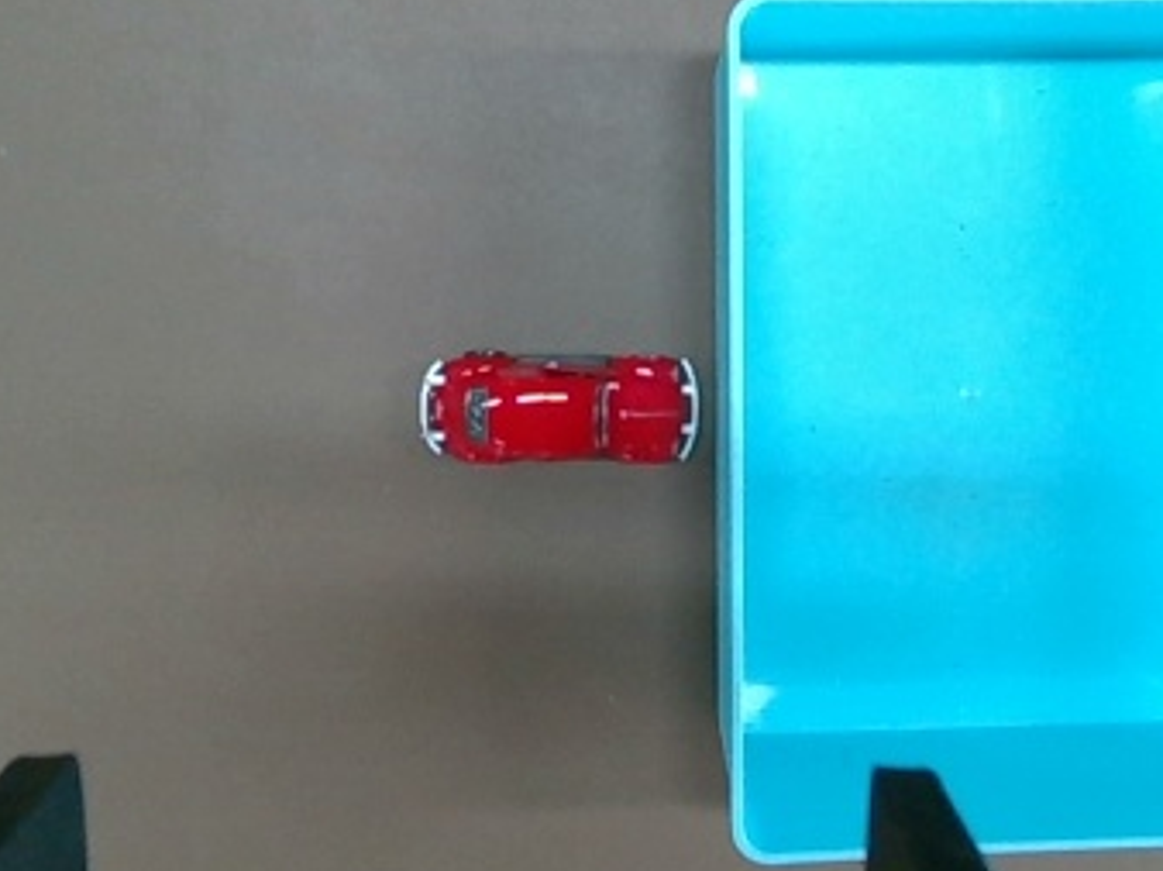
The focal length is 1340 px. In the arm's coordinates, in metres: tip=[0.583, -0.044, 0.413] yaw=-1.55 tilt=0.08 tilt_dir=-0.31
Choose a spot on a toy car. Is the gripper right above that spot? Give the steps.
Toy car: pixel (493, 411)
Spot straight below the gripper: (517, 427)
Gap right in the image ~ -0.010 m
Gap up in the image ~ 0.006 m
Image right, in the arm's axes = (cos(yaw), sin(yaw)) = (cos(-1.55), sin(-1.55)) = (0.021, -1.000)
Image up, in the arm's axes = (-sin(yaw), cos(yaw)) = (1.000, 0.021)
Move = gap right * image right + gap up * image up = -0.010 * (0.021, -1.000) + 0.006 * (1.000, 0.021) = (0.006, 0.010) m
Goal = tip + move = (0.583, -0.044) + (0.006, 0.010) = (0.589, -0.034) m
Distance to move = sqrt(0.006**2 + 0.010**2) = 0.012 m
Lined up (within 0.02 m)? 0.012 < 0.02, so yes
